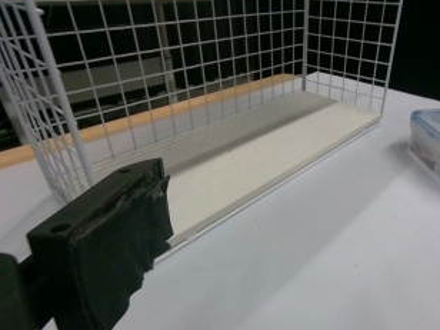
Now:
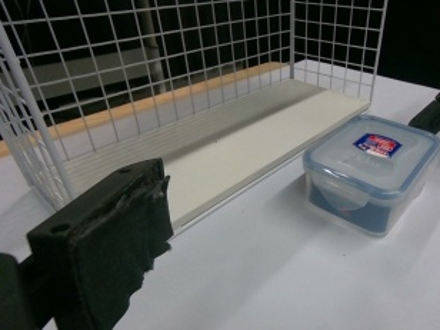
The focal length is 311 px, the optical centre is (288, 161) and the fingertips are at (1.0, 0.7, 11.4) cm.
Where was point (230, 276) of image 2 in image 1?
[242, 282]
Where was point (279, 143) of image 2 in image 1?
[291, 154]
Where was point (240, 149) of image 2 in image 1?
[253, 158]
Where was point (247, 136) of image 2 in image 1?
[260, 146]
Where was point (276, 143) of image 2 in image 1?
[289, 154]
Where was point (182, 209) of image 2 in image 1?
[197, 216]
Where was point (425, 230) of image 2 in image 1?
[437, 240]
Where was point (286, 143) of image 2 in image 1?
[298, 154]
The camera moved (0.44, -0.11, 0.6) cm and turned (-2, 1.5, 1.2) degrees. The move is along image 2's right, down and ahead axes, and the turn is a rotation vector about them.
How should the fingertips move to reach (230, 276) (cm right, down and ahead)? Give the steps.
Same point in image 1: (242, 282)
Lens distortion: small
With the camera's turn undone = (242, 282) rotated by (2, -1.5, -1.2) degrees = (237, 271)
Shift in x = 237 - 230 = 7 px, too small to triangulate
Depth by eye ~ 22.2 cm
Right of the camera = (x - centre x) * depth / focal length = (230 - 288) * 22.2 / 311 = -4.1 cm
Down from the camera = (y - centre y) * depth / focal length = (276 - 161) * 22.2 / 311 = 8.2 cm
From the fingertips = (right, down, depth) - fingertips = (-4.1, 8.2, 22.2) - (1.0, 0.7, 11.4) = (-5.1, 7.5, 10.8) cm
Between the fingers? no
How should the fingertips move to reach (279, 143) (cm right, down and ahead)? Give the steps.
Same point in image 1: (291, 154)
Lens distortion: small
With the camera's turn undone = (291, 154) rotated by (2, -1.5, -1.2) degrees = (283, 143)
Shift in x = 283 - 279 = 4 px, too small to triangulate
Depth by eye ~ 35.5 cm
Right of the camera = (x - centre x) * depth / focal length = (279 - 288) * 35.5 / 311 = -1.0 cm
Down from the camera = (y - centre y) * depth / focal length = (143 - 161) * 35.5 / 311 = -2.1 cm
From the fingertips = (right, down, depth) - fingertips = (-1.0, -2.1, 35.5) - (1.0, 0.7, 11.4) = (-2.0, -2.8, 24.1) cm
Between the fingers? no
